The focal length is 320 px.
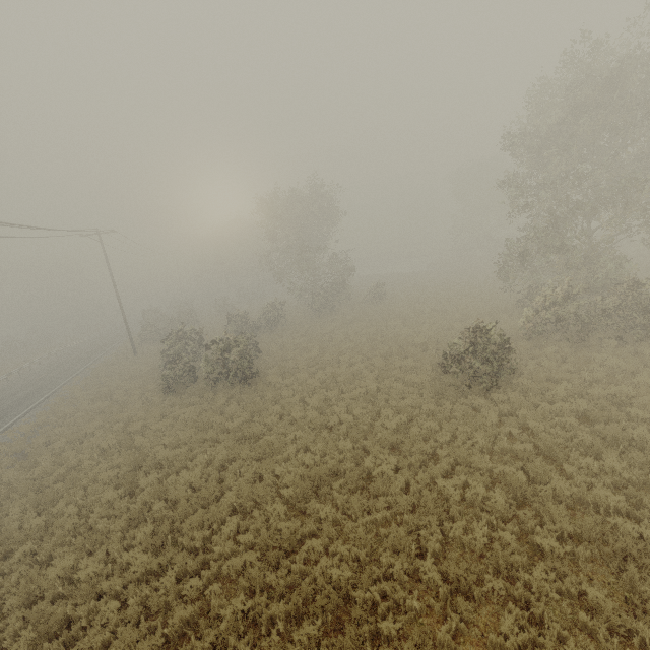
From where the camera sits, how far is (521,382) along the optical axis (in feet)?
45.0

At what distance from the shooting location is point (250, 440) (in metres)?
13.5

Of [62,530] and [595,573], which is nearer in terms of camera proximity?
[595,573]

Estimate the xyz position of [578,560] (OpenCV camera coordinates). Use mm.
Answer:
(5220, 4844, 6695)

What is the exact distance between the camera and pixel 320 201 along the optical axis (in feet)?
110

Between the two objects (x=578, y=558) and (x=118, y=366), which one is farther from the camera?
(x=118, y=366)

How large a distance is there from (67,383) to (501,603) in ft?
108

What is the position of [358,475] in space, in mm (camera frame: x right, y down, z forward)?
(997, 4557, 9820)

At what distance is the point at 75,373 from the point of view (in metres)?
30.0

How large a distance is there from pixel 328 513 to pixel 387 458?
95.0 inches

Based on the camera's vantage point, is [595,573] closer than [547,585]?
No

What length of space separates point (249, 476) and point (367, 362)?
31.5ft

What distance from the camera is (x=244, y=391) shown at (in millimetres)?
17797

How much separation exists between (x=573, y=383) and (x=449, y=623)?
10.3m

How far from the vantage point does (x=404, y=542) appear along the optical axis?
7.51 m

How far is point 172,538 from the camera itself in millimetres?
9305

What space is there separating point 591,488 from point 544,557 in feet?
9.04

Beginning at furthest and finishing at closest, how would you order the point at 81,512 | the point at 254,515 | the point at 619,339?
the point at 619,339 > the point at 81,512 > the point at 254,515

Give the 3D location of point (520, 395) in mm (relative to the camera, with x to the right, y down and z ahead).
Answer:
(7520, 2715, 12500)

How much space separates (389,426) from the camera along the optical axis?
39.0ft

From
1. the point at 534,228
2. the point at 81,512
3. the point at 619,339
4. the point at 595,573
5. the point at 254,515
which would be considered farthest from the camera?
the point at 534,228

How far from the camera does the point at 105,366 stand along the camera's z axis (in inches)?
1182
